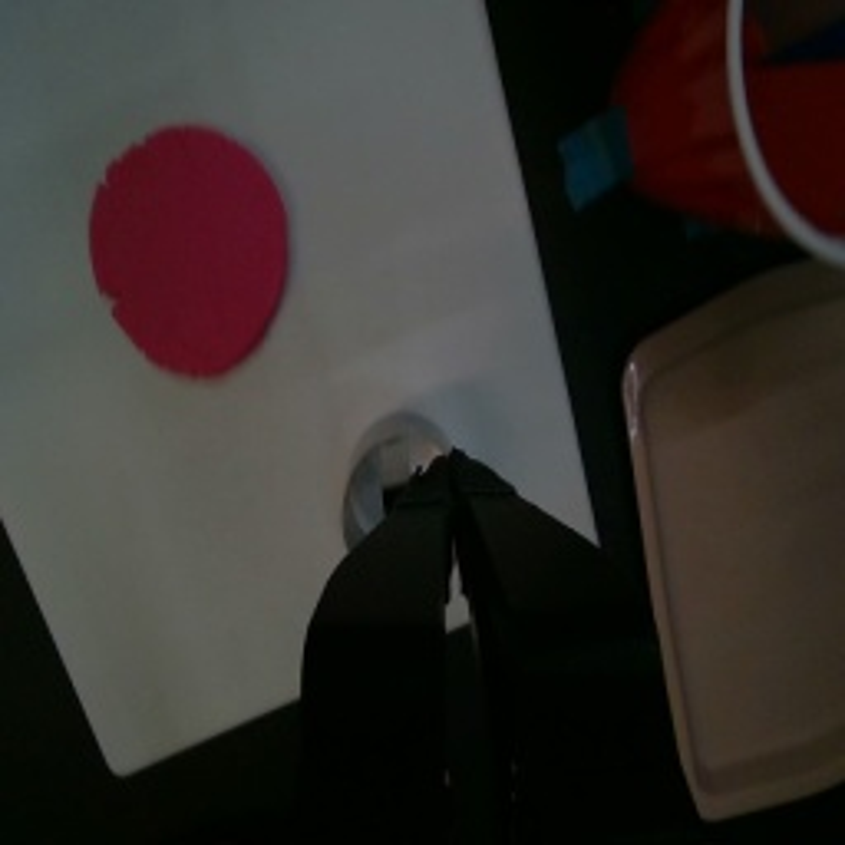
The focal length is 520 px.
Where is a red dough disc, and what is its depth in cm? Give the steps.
Pixel: (189, 252)
Endpoints: (90, 252), (285, 252)
Apparent size = 285 - 90 = 195 px
Physical size ≈ 8.5 cm
Distance from the camera = focal length · physical size / apparent size = 520 · 8.5 / 195 = 22.7 cm
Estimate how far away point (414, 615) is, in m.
0.075
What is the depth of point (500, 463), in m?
0.248
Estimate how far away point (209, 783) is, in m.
0.262
